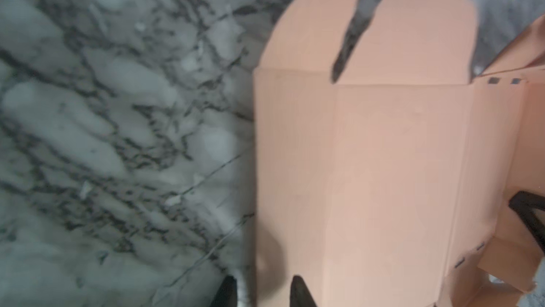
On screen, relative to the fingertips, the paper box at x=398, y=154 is higher.
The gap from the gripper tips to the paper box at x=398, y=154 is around 0.093m.
